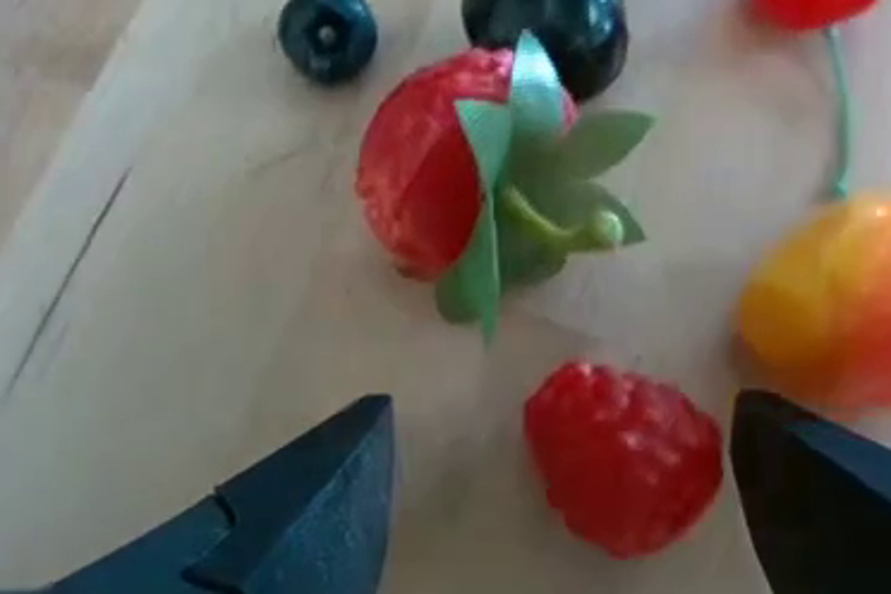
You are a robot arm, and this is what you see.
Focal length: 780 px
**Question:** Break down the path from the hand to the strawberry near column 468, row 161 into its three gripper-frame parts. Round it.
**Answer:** 0.02 meters left, 0.04 meters up and 0.00 meters back

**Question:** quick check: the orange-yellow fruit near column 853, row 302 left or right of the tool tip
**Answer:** Right

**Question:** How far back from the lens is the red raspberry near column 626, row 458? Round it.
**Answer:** 0.10 meters

